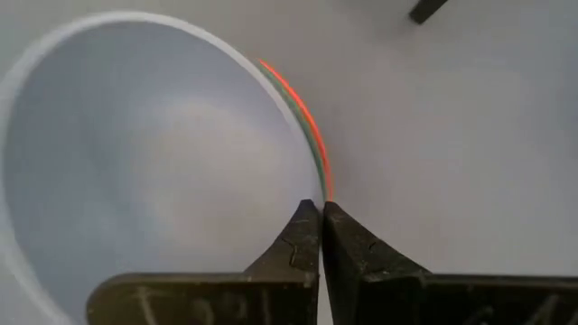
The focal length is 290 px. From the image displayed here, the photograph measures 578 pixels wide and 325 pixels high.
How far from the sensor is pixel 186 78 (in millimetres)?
131

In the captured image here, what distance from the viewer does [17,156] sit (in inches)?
4.95

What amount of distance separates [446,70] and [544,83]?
6.2cm

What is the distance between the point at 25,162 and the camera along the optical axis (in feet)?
0.421

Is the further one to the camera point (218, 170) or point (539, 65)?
point (539, 65)

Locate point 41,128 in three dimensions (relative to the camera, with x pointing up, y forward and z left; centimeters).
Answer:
(1.5, 12.8, 10.9)

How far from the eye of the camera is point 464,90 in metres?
0.200

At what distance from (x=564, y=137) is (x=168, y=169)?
0.824ft

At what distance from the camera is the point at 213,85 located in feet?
0.431

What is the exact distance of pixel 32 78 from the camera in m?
0.116

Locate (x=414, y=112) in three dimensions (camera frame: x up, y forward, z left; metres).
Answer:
(0.036, 0.206, -0.088)

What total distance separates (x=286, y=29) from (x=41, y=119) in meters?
0.157

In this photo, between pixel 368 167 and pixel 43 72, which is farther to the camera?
pixel 368 167

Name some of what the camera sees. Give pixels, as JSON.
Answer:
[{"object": "stacked bowls", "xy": [318, 184]}]

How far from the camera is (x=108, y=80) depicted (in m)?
0.128

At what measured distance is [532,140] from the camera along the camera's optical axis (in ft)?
0.648

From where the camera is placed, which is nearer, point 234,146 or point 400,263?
point 400,263

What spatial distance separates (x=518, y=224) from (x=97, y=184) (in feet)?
0.882
